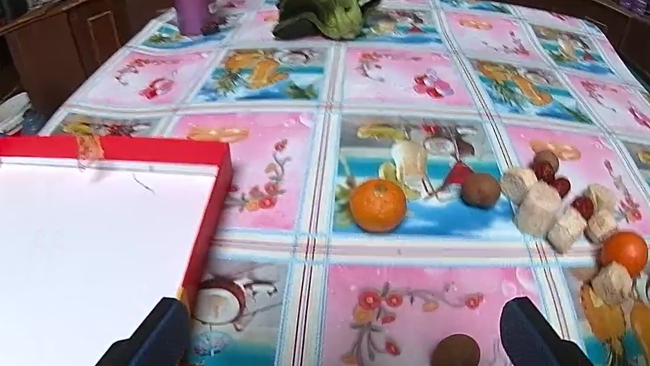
> To reach the brown round fruit near (478, 189) in this image, which way should the red-rimmed white tray near (45, 255) go vertically?
Up
> Which direction, right or left, gets the red-rimmed white tray near (45, 255) over to the brown round fruit near (478, 189)?
Right
> The orange near (378, 203) doesn't move. Which way, right or left, does the brown round fruit near (478, 189) need to travel in the image to reach it?
Left
> From what you can see, is the orange near (378, 203) too wide to fit between fingers opened to 20mm? (Y/N)
Y
